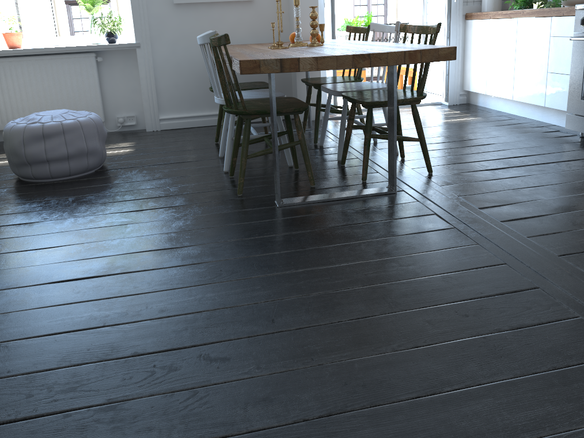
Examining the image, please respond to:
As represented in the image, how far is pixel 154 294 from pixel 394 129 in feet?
4.53

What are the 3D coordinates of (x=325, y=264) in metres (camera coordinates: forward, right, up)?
(1.89, 0.12, -0.16)

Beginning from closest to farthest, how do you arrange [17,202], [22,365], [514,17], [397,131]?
[22,365] < [17,202] < [397,131] < [514,17]

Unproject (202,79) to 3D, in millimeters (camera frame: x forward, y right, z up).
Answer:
(4395, -796, 1231)

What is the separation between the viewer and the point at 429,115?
4.50 metres

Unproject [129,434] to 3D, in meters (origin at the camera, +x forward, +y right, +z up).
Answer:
(1.18, -0.36, -0.47)

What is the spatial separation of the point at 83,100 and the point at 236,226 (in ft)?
9.00

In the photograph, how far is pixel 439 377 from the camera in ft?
4.25

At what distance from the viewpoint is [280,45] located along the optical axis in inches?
119

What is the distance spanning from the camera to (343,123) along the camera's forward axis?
10.3ft

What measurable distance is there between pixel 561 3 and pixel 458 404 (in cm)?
360

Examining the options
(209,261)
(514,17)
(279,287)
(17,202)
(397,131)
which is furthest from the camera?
(514,17)

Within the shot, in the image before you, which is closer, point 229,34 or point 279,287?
point 279,287

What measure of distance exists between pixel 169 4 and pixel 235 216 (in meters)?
2.62

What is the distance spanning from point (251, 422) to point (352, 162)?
217 cm

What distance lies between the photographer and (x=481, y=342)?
55.7 inches

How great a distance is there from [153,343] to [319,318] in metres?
0.48

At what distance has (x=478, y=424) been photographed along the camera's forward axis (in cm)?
115

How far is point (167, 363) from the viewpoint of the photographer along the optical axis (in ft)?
4.59

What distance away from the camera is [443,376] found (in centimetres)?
130

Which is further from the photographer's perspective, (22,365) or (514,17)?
(514,17)

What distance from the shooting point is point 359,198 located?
8.31 feet

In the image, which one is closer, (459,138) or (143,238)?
(143,238)
